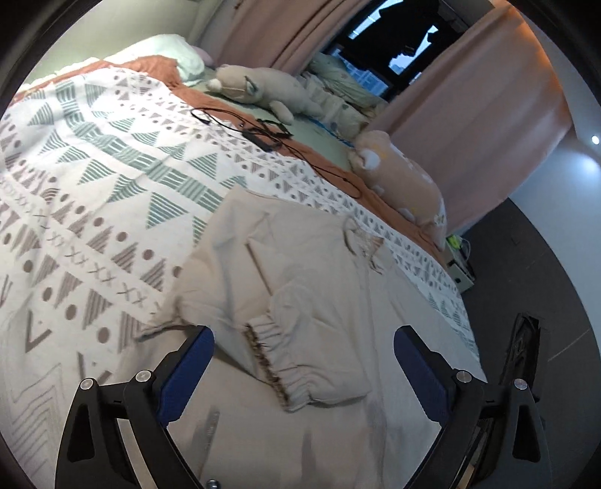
Q: Is the surface at column 139, row 138 further away from the camera than the surface at column 379, row 219? Yes or no?
A: No
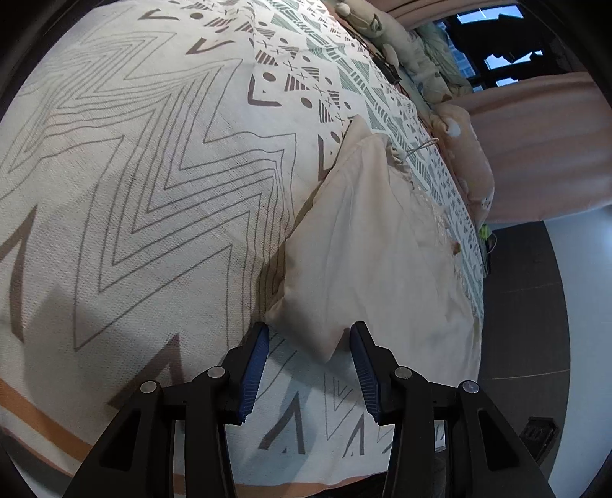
Q: Is the surface at column 185, row 103 further away from the camera than the surface at column 500, row 287? Yes or no?
A: No
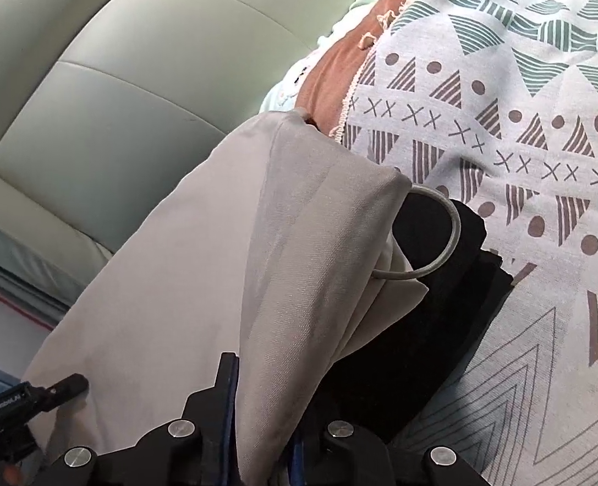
Q: Is the surface at column 286, row 341 further away from the camera than the surface at column 16, row 178? Yes or no?
A: No
